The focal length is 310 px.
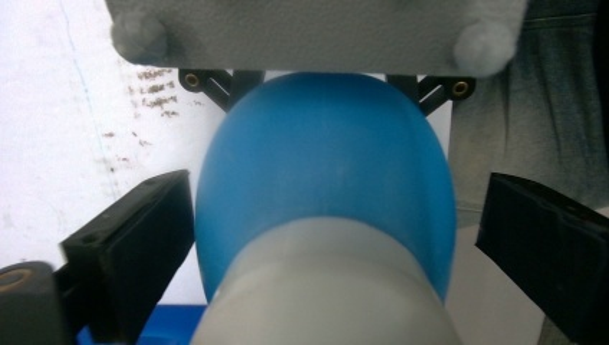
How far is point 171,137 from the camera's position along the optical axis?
0.266 meters

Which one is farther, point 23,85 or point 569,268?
point 23,85

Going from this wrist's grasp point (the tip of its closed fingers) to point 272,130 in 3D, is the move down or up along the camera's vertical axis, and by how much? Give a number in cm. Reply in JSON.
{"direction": "up", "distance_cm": 2.0}

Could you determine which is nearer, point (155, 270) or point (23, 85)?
point (155, 270)

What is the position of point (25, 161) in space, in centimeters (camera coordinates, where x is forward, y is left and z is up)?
(27.9, 25.3, 1.0)

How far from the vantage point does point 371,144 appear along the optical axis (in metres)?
0.089

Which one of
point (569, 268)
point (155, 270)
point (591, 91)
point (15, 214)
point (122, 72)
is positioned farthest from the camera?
point (591, 91)

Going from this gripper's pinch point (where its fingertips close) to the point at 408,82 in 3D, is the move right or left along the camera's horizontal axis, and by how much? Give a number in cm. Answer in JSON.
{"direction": "right", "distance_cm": 2.7}

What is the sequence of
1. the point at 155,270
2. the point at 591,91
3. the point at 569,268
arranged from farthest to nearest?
the point at 591,91 → the point at 155,270 → the point at 569,268

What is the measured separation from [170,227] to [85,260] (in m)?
0.030

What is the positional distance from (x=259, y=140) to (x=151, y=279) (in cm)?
5.1

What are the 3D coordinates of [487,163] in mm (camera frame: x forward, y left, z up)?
(372, -219, 12)

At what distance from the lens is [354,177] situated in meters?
0.087

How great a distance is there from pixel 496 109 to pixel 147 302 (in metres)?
0.415

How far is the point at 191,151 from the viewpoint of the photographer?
26.9 centimetres

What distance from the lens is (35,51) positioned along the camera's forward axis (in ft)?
0.818

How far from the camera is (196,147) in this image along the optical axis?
0.267 metres

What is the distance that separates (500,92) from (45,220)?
1.694ft

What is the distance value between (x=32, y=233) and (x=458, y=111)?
1.613ft

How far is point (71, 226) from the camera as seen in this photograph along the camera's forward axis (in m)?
0.298

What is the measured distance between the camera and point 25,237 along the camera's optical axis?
305 mm

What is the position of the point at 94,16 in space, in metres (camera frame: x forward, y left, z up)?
(0.239, 0.163, 0.121)

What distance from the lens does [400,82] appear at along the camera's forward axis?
10.9 cm

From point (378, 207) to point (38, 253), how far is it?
0.371m

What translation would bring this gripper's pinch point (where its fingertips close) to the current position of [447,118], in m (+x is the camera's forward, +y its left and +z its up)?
(0.138, -0.106, 0.051)

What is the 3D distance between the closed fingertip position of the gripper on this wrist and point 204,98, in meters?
0.181

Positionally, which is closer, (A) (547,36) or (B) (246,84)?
(B) (246,84)
